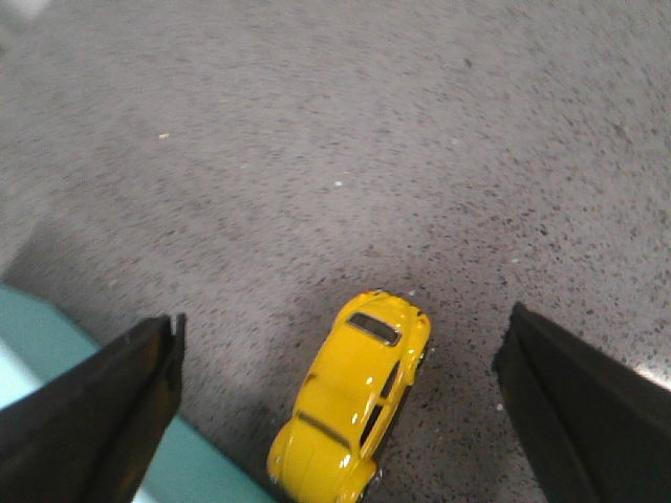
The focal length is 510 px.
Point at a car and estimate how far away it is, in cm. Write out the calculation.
Pixel: (362, 372)
Edge pixels: (305, 378), (391, 420)
Span in pixels = √((391 − 305)² + (420 − 378)²) = 96 px
Real span ≈ 4.5 cm
Distance = focal length × real span / span in pixels = 510 × 4.5 / 96 = 23.9 cm
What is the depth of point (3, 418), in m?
0.066
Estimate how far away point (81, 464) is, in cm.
7.1
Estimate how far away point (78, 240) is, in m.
0.360
